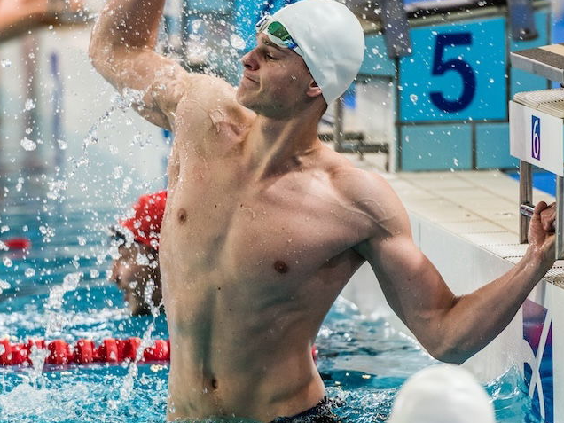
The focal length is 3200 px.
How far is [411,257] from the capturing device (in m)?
7.27

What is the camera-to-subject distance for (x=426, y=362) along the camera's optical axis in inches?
382

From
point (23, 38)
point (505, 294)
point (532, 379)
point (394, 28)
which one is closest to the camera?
point (505, 294)

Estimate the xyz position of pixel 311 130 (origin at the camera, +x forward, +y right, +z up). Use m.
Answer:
(7.48, 0.07, 0.19)

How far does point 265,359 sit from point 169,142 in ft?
23.5

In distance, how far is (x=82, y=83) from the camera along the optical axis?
16591 millimetres

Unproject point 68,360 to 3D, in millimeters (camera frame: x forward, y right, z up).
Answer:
(9786, -653, -456)

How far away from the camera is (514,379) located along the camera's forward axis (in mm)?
8874

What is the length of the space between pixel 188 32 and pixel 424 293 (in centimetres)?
744

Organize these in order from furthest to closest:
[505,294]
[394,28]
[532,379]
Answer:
[394,28], [532,379], [505,294]

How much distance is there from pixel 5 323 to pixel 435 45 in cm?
204

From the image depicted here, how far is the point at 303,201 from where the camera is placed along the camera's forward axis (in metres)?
7.40

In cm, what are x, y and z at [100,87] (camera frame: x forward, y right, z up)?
(1611, -91, 63)

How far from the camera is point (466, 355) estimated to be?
7295 millimetres

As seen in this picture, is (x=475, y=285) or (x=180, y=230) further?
(x=475, y=285)

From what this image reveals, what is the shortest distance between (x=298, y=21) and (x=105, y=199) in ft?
24.6

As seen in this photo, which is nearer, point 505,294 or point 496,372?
point 505,294

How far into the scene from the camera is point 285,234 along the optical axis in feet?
24.2

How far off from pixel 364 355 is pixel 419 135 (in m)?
1.89

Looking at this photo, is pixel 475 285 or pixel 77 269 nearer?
pixel 475 285

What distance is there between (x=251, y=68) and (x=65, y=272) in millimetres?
4900

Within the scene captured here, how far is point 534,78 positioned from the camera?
11.6 meters

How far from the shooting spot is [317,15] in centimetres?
723
